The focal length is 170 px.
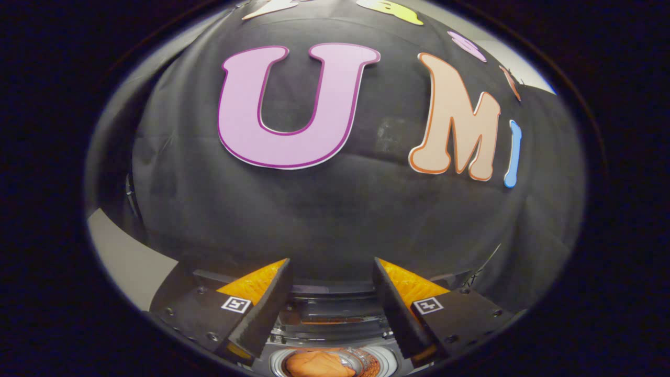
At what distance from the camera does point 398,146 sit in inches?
10.99

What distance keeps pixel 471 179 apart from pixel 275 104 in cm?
46.8

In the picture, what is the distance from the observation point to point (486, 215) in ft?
1.28

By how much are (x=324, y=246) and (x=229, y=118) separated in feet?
1.26

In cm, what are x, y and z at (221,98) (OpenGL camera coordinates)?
(-24.6, 23.2, -23.3)

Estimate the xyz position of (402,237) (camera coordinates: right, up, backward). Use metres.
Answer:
(0.147, -0.114, -0.373)

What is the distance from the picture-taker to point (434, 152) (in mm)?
268

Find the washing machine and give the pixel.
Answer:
(384, 358)

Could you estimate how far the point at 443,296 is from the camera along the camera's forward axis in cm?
6.6

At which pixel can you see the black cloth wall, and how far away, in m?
[335,209], 0.340 m

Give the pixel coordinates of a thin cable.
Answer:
(484, 262)

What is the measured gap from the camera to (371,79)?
8.77 inches

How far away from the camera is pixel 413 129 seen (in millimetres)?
262

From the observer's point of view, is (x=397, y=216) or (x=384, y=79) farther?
(x=397, y=216)

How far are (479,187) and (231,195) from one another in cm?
61.2

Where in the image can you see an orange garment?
(316, 365)

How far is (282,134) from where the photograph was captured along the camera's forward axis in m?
0.28

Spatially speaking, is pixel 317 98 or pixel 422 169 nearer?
pixel 317 98

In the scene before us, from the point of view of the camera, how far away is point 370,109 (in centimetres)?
24.9

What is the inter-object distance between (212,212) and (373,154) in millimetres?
403

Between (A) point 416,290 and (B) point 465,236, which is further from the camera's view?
(B) point 465,236
